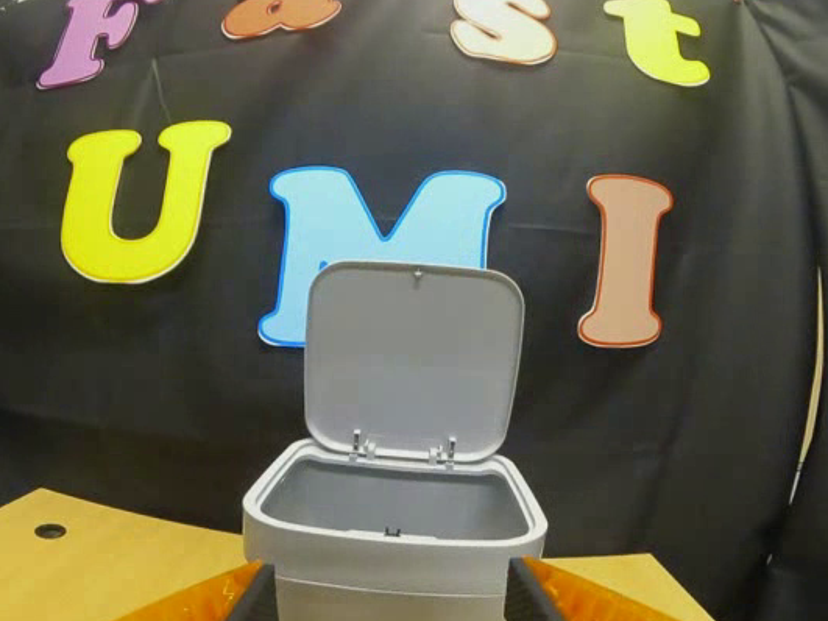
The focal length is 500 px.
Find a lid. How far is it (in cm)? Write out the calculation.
Pixel: (415, 323)
Edge pixels: (304, 352), (517, 369)
Span in the image = √((517 - 304)² + (369 - 352)²) = 214 px
Physical span ≈ 19.2 cm
Distance from the camera = focal length × physical span / span in the image = 500 × 19.2 / 214 = 44.9 cm
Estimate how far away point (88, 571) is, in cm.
53.5
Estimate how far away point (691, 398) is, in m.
0.717
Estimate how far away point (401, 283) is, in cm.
42.0
